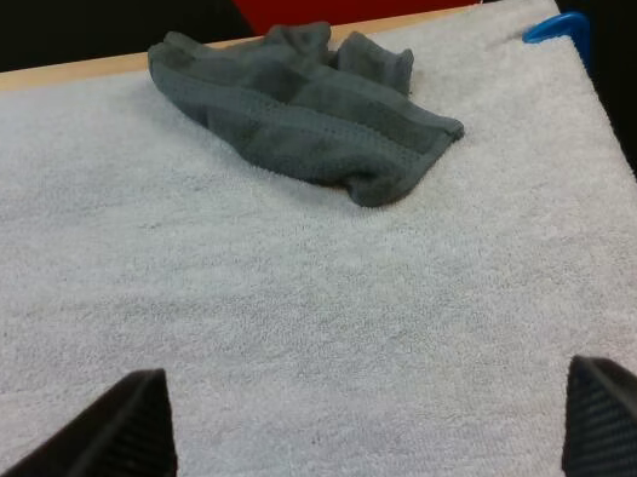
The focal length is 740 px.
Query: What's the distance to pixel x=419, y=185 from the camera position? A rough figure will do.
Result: roughly 509 millimetres
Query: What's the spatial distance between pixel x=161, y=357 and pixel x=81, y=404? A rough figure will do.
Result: roughly 50 millimetres
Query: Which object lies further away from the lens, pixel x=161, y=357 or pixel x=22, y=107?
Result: pixel x=22, y=107
